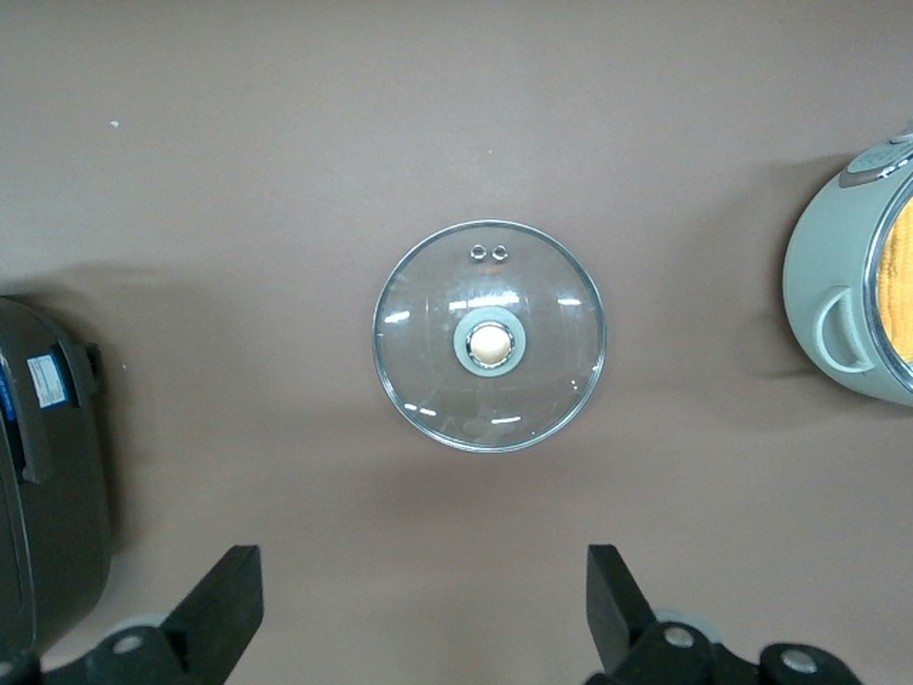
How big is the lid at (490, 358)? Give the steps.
True size ≈ 24.0 cm
Edge pixels: (490, 220), (490, 451)
Size in the image = 451 - 220 = 231 px
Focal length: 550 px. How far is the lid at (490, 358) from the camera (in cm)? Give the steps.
Depth = focal length × true size / size in the image = 550 × 24.0 / 231 = 57.1 cm
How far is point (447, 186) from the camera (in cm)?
55.3
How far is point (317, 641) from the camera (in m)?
0.615
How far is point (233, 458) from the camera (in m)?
0.589
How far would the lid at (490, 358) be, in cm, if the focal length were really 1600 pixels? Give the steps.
Depth = focal length × true size / size in the image = 1600 × 24.0 / 231 = 166.2 cm
